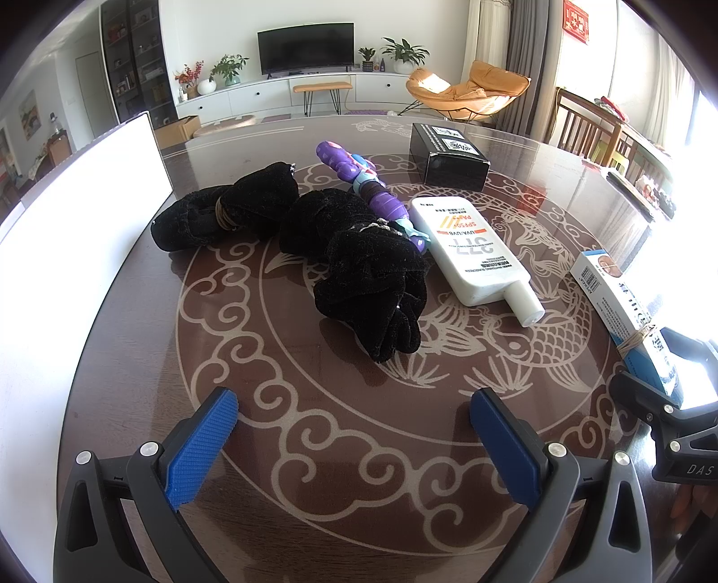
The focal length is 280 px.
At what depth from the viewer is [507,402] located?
0.347 ft

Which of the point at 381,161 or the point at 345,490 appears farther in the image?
the point at 381,161

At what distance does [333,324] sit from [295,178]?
0.160m

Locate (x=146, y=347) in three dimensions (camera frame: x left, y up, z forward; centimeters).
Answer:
(11.2, -1.9, 12.6)

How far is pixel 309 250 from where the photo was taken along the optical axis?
145 millimetres

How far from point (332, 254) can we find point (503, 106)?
219.8cm

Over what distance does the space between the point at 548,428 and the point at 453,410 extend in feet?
0.169

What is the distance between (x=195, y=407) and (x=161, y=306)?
0.074 metres

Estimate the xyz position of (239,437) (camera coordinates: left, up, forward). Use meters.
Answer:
(0.045, -0.051, 0.101)

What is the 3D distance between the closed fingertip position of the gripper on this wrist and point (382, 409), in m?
0.027

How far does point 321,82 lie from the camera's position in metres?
1.750

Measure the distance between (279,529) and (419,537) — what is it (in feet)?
0.174

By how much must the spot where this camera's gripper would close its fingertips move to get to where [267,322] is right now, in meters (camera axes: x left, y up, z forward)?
(0.039, 0.031, 0.003)

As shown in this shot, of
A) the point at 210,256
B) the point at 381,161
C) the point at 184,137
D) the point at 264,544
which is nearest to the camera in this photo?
the point at 264,544

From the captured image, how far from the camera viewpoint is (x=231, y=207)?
150 mm

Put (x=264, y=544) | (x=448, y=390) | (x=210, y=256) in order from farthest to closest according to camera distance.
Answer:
1. (x=210, y=256)
2. (x=448, y=390)
3. (x=264, y=544)

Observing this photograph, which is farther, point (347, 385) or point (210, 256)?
point (210, 256)

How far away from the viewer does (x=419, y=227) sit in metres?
0.159

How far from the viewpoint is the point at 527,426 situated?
7.2 centimetres

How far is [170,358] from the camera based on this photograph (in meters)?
0.122

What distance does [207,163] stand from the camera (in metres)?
0.270

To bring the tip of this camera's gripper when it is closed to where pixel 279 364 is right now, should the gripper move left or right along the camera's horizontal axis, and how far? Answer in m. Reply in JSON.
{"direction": "left", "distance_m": 0.030}

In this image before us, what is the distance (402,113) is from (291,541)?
8.023 ft

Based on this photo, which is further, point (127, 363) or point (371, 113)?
point (371, 113)

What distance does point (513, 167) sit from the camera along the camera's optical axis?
26.3 cm

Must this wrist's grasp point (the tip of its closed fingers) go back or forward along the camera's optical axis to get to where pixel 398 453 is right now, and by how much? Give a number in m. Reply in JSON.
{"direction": "back", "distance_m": 0.034}

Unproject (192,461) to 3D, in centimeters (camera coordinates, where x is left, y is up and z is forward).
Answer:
(4.7, -4.5, 6.6)
